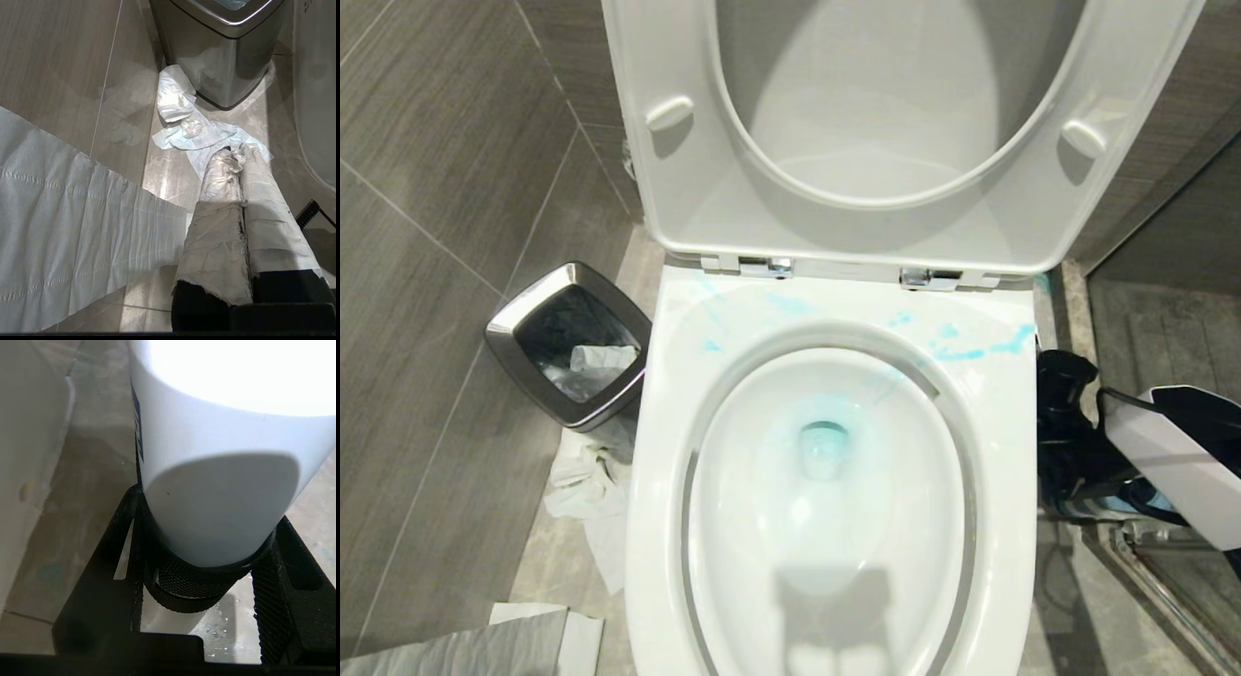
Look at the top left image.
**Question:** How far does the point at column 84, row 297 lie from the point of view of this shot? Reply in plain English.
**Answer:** Roughly 23.8 cm.

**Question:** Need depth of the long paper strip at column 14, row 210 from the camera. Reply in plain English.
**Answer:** Close to 15.2 cm.

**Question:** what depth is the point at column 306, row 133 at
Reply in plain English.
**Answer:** I'd say 69.4 cm.

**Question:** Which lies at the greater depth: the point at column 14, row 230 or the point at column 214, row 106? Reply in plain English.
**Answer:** The point at column 214, row 106, it's more distant.

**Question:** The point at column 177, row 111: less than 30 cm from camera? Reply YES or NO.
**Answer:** NO

